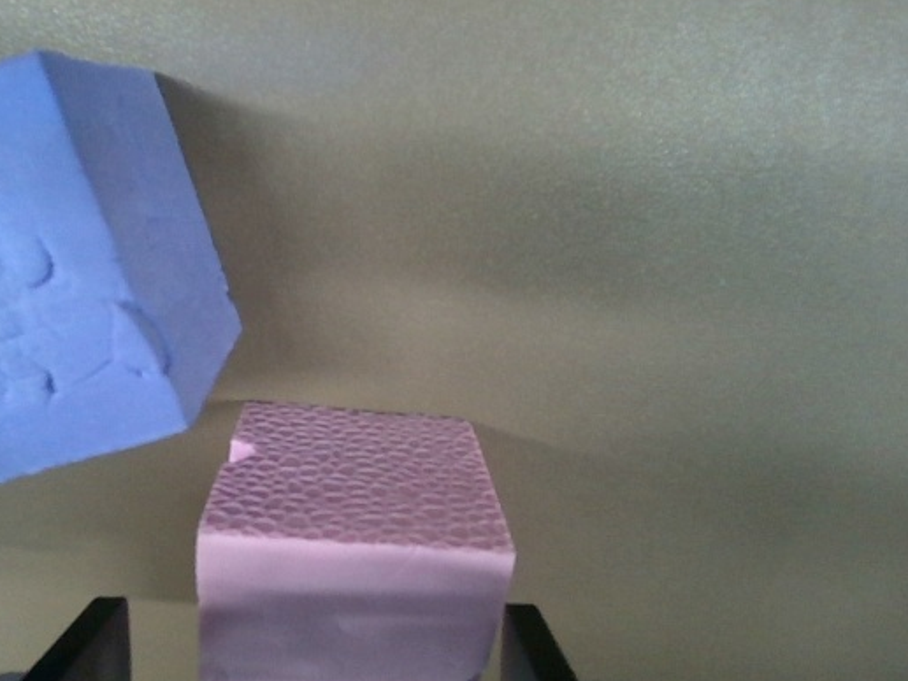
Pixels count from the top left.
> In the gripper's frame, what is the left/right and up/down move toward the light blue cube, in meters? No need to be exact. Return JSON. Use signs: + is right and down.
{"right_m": -0.05, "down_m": -0.08}
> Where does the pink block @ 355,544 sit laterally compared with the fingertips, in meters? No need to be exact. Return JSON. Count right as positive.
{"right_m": 0.01}
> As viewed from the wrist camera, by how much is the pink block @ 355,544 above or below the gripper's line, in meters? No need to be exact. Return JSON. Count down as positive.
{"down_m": -0.04}
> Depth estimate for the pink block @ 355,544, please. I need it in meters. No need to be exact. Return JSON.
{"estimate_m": 0.13}
